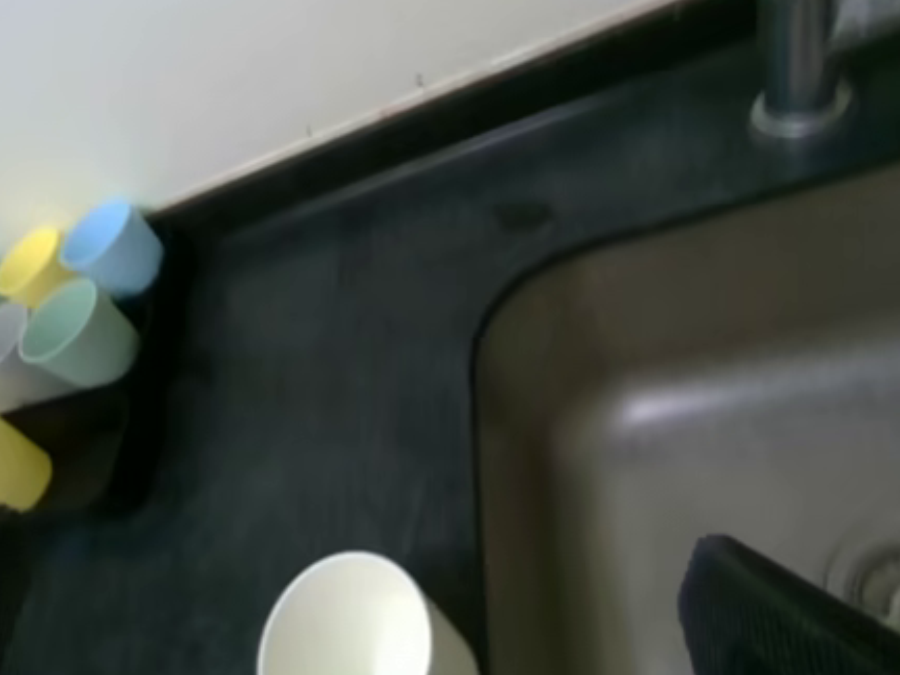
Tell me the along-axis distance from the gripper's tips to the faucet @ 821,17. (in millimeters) approx. 326mm
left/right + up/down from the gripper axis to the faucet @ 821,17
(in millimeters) 244mm to the right; 44mm up
